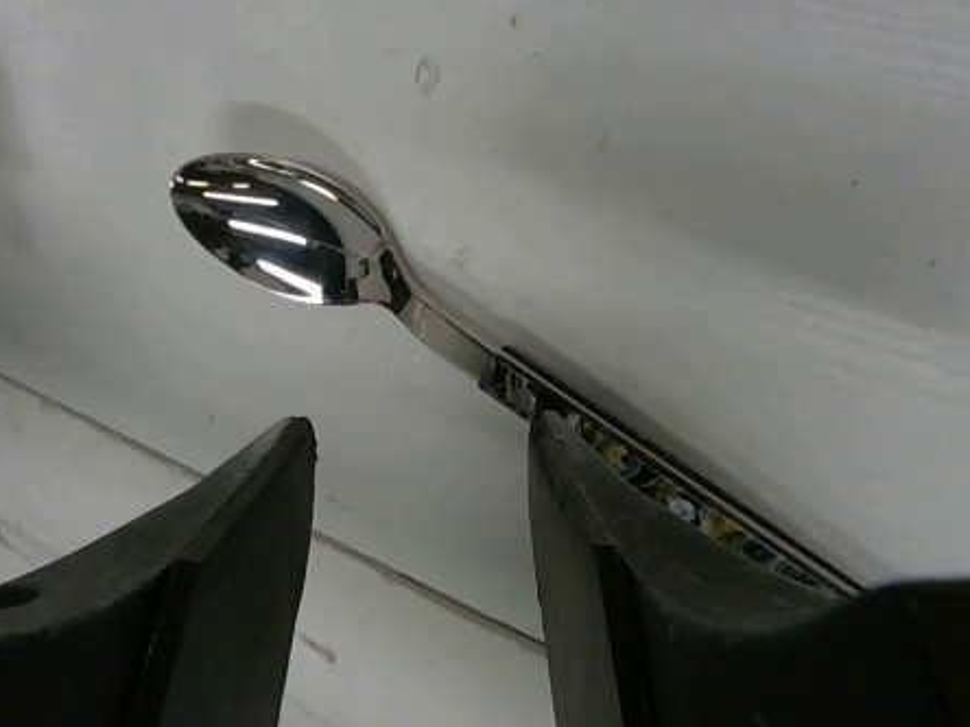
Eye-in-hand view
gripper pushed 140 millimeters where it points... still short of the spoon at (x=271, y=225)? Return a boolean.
false
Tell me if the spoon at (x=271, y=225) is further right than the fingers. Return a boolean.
false
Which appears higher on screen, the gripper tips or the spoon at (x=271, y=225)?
the spoon at (x=271, y=225)
